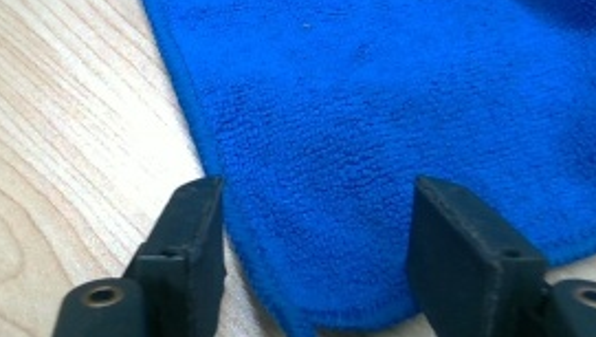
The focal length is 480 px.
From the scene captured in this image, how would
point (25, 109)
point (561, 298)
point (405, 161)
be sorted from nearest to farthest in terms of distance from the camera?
point (561, 298) → point (405, 161) → point (25, 109)

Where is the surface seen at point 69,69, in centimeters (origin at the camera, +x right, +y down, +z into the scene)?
(-7.0, -3.0, 14.3)

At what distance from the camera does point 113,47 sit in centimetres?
14.9

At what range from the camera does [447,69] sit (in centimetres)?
14.4

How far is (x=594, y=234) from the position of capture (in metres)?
0.122

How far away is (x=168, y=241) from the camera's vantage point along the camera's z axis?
0.234ft

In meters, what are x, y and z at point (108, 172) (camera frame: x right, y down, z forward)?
(-0.051, 0.001, 0.125)

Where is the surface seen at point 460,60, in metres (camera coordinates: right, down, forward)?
(0.048, -0.032, 0.146)

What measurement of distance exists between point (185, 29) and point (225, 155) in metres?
0.048

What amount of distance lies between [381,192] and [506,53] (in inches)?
2.93

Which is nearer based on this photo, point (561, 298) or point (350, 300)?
point (561, 298)

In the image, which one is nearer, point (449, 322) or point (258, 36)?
point (449, 322)

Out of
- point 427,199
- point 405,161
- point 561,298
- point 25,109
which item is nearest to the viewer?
point 561,298

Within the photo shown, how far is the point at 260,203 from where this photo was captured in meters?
0.111

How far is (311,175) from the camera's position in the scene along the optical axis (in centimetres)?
12.5

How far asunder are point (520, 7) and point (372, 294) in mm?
115

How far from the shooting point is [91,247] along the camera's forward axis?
0.114 metres

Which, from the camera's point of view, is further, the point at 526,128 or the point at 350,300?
the point at 526,128

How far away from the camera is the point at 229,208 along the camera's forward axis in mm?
108

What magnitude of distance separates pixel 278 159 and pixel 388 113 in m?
0.034

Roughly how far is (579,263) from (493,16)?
82 millimetres

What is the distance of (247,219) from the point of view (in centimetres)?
10.9

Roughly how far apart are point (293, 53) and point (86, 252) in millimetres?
81
